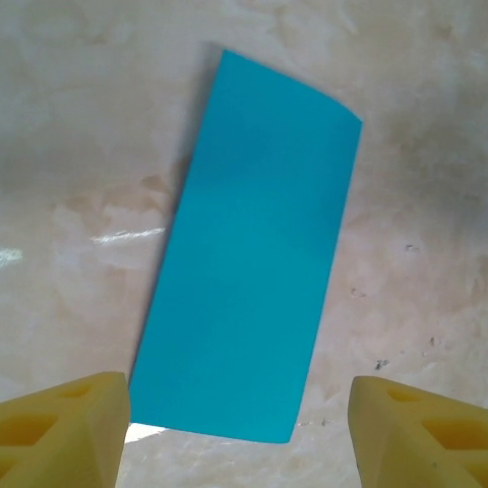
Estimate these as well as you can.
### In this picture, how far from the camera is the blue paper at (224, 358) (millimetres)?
215 mm

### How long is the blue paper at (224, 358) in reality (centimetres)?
20.0 cm

